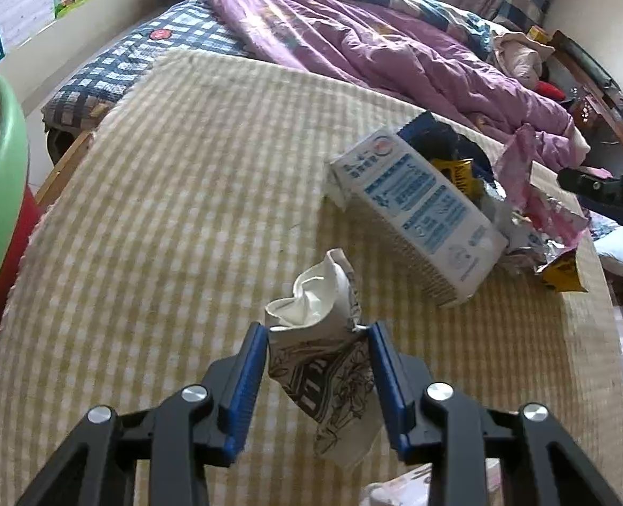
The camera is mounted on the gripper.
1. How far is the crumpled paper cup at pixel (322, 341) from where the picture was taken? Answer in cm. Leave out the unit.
11.5
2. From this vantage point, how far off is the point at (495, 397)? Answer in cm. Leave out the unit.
17.5
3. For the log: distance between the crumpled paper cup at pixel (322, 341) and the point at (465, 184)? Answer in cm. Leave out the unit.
15.9
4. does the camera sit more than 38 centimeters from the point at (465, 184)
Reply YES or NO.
NO
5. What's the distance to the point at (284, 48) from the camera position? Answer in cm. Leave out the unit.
89.1
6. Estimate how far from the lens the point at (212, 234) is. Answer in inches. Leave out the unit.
7.1
